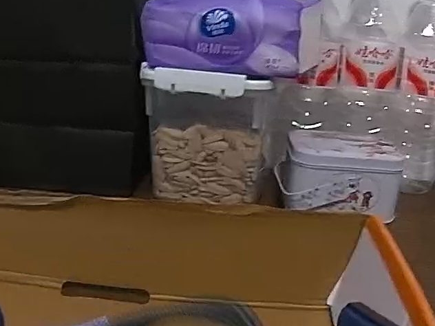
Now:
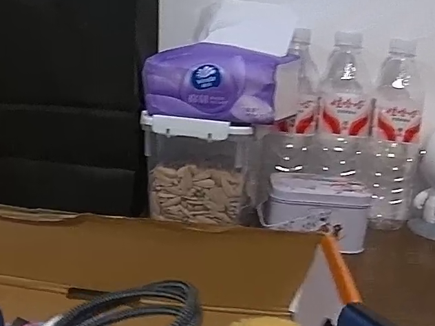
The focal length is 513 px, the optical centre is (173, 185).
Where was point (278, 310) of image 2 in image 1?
[313, 304]
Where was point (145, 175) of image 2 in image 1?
[147, 137]
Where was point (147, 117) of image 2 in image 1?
[148, 70]
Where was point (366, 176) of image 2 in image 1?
[393, 133]
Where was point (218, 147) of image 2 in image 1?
[232, 104]
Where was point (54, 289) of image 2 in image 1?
[46, 283]
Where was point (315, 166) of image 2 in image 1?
[337, 122]
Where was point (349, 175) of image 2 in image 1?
[375, 133]
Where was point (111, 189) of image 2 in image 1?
[107, 154]
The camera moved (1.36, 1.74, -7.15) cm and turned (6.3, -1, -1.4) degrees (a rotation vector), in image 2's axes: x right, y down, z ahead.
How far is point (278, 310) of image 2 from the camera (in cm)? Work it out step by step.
Same point in image 1: (313, 304)
Lens distortion: too large to triangulate
Depth: about 37.8 cm
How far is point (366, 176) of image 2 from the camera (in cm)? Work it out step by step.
Same point in image 1: (393, 133)
Lens distortion: too large to triangulate
Depth: about 56.6 cm
